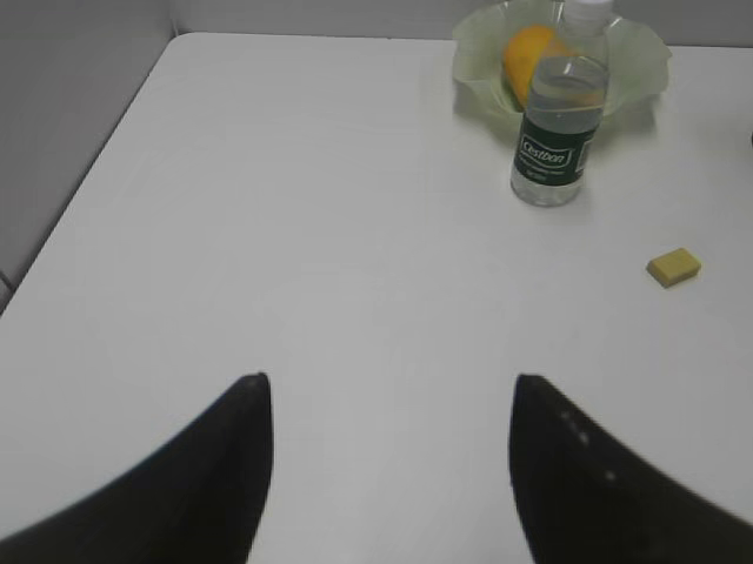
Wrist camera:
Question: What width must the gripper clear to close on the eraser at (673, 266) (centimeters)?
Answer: About 2 centimeters across.

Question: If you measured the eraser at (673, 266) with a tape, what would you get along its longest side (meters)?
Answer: Roughly 0.04 meters at its longest.

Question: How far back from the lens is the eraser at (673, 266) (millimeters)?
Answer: Roughly 434 millimeters from the viewpoint.

